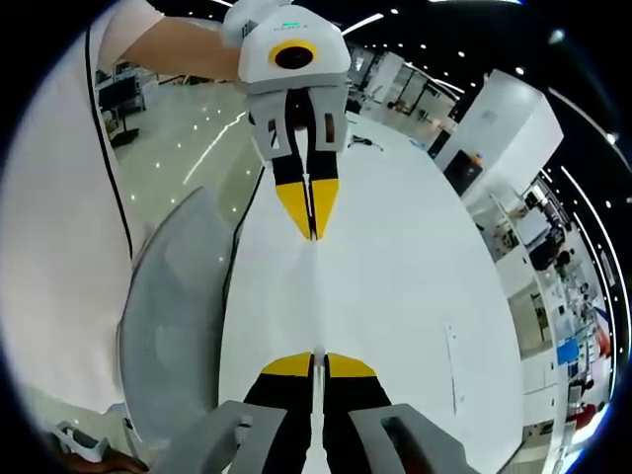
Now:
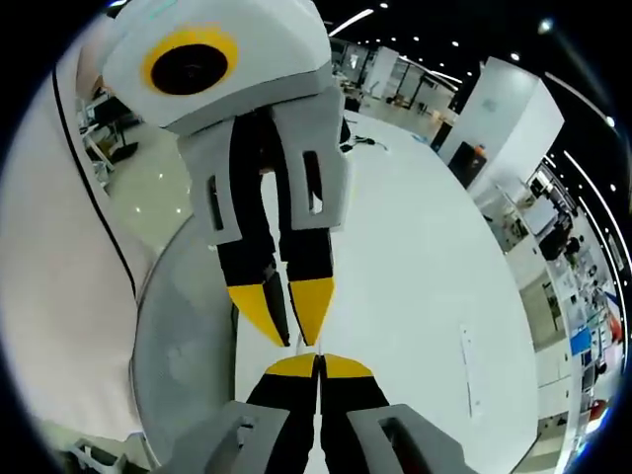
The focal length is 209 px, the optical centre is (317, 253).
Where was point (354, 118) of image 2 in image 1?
[353, 118]
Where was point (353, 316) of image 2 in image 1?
[341, 308]
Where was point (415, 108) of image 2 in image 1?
[415, 114]
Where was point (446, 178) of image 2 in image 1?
[441, 184]
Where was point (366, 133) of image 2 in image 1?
[364, 134]
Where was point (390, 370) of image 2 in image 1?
[376, 364]
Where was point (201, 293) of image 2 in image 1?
[193, 275]
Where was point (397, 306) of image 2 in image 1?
[385, 301]
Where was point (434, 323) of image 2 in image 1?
[421, 321]
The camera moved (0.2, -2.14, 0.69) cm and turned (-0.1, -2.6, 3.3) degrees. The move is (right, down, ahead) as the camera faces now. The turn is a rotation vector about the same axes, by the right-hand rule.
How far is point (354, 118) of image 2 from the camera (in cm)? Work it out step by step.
In image 1: (353, 118)
Lens distortion: too large to triangulate
Depth: about 127.0 cm
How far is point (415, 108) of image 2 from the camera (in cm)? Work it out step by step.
In image 1: (415, 114)
Lens distortion: too large to triangulate
Depth: about 481.7 cm
